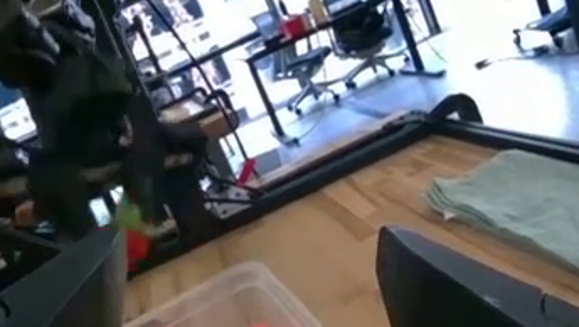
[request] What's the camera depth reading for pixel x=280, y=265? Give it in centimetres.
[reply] 63.0 centimetres
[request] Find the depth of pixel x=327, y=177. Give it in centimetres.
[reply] 83.5 centimetres
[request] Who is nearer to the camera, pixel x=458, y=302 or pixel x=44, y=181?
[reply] pixel x=458, y=302
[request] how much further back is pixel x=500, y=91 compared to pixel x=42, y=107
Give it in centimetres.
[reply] 322.7 centimetres
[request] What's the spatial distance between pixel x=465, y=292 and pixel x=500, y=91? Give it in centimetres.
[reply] 377.3 centimetres
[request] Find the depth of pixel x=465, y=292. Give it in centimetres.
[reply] 8.2 centimetres
